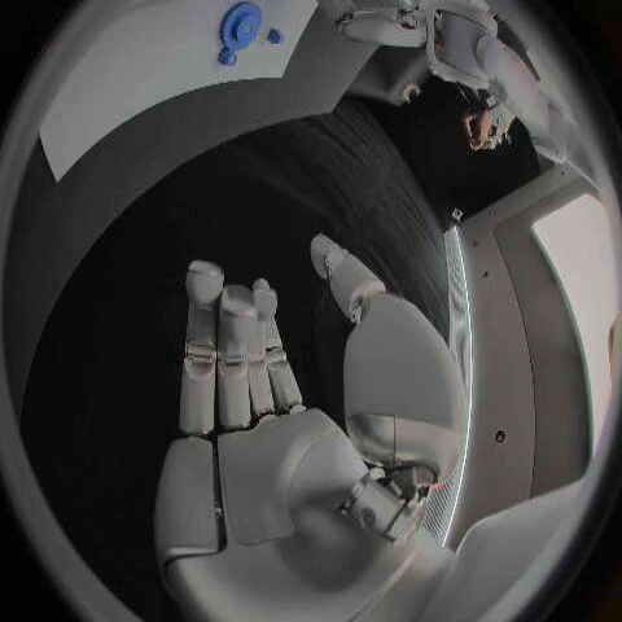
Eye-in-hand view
Out of point x=241, y=122 and point x=179, y=143, closest to the camera is point x=179, y=143.
The distance from point x=241, y=122 to point x=179, y=143 is 14.7 centimeters.
